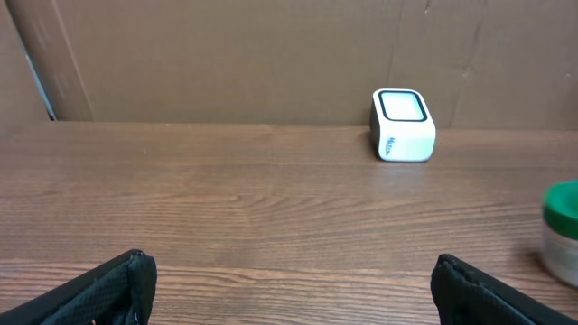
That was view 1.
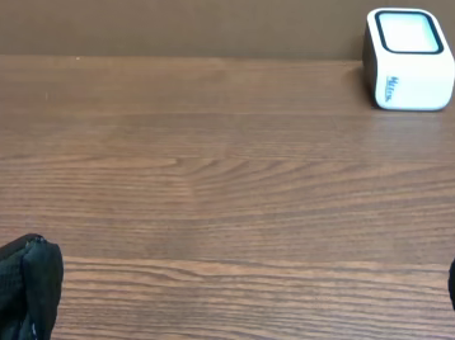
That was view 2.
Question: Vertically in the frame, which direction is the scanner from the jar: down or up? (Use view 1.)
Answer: up

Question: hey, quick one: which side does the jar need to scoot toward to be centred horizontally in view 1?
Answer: left

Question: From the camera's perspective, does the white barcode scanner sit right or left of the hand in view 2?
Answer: right

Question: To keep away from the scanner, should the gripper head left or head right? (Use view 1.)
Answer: left

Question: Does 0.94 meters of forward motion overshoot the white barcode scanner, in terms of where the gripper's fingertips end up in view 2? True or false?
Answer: True

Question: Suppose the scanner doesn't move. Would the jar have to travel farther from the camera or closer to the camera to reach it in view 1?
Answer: farther

